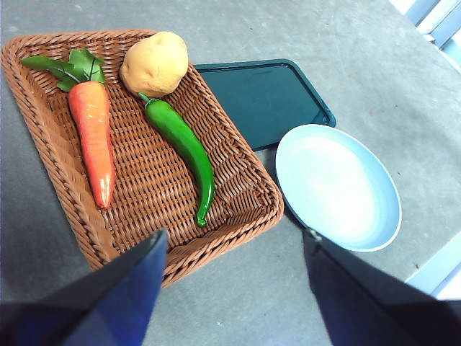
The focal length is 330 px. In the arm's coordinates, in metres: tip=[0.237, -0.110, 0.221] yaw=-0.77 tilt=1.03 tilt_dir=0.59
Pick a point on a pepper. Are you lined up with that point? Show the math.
Pepper: at (183, 144)
Where the gripper would land, going straight down: (160, 338)
Offset right in the image ≈ -0.006 m (measured in the arm's xy plane; from this camera angle, the point appears right of the landing spot)
Offset up in the image ≈ 0.189 m
Image right, in the arm's axes = (cos(yaw), sin(yaw)) = (cos(-0.77), sin(-0.77)) = (0.718, -0.696)
Image up, in the arm's axes = (-sin(yaw), cos(yaw)) = (0.696, 0.718)
Move = offset right × image right + offset up × image up = -0.006 × (0.718, -0.696) + 0.189 × (0.696, 0.718) = (0.127, 0.140) m
Goal = tip + move = (0.237, -0.110) + (0.127, 0.140) = (0.364, 0.030) m
Length of the move = √(0.127² + 0.140²) = 0.189 m
Lined up (within 0.02 m)? 0.189 ≥ 0.02, so no
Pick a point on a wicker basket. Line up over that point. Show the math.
Wicker basket: at (238, 216)
Where the gripper would land, going straight down: (160, 338)
Offset right in the image ≈ 0.065 m
Offset up in the image ≈ 0.119 m
Image right, in the arm's axes = (cos(yaw), sin(yaw)) = (cos(-0.77), sin(-0.77)) = (0.718, -0.696)
Image up, in the arm's axes = (-sin(yaw), cos(yaw)) = (0.696, 0.718)
Move = offset right × image right + offset up × image up = 0.065 × (0.718, -0.696) + 0.119 × (0.696, 0.718) = (0.129, 0.040) m
Goal = tip + move = (0.237, -0.110) + (0.129, 0.040) = (0.366, -0.070) m
Length of the move = √(0.129² + 0.040²) = 0.135 m
Already lined up (within 0.02 m)? 0.135 ≥ 0.02, so no
